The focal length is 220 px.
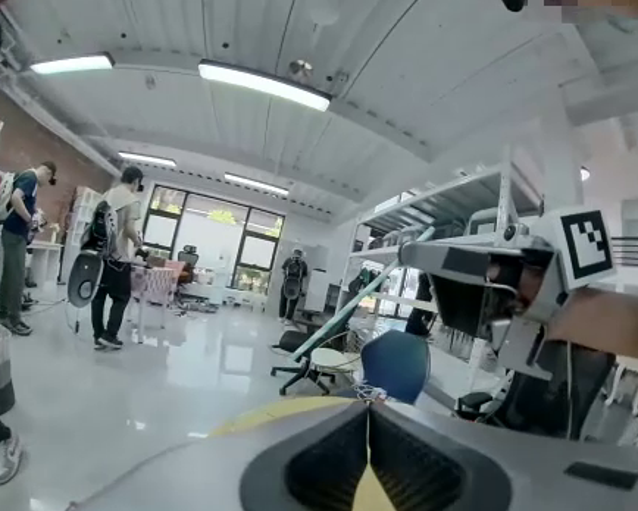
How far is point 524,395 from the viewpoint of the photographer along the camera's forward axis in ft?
2.27

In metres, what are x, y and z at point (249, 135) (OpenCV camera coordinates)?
(-1.137, -1.896, 3.433)

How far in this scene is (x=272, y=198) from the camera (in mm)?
5463

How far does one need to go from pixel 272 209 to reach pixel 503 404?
5.51 m

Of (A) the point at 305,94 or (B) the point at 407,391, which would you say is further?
(A) the point at 305,94

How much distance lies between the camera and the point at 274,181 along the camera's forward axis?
490.3cm

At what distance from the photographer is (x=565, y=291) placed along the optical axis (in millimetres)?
106

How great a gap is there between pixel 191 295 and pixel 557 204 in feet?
21.35

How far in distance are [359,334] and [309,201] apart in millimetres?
3919

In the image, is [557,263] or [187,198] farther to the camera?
[187,198]

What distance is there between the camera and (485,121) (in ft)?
5.77

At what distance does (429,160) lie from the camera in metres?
2.52

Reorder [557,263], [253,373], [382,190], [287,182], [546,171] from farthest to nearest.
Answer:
[287,182] → [382,190] → [253,373] → [546,171] → [557,263]

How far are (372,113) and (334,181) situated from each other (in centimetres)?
202.1

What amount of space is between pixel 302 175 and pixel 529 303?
4.40 metres

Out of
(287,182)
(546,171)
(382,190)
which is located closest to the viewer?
(546,171)

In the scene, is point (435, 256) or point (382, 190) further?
point (382, 190)

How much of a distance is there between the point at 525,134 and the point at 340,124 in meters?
2.06

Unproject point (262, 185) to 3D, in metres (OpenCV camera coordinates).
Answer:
(-1.122, -1.374, 4.429)

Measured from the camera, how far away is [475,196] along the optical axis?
4.533ft

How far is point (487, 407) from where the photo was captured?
856 mm

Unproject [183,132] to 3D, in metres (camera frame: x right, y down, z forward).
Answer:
(-2.385, -2.147, 3.548)

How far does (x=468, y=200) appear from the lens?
1486 mm
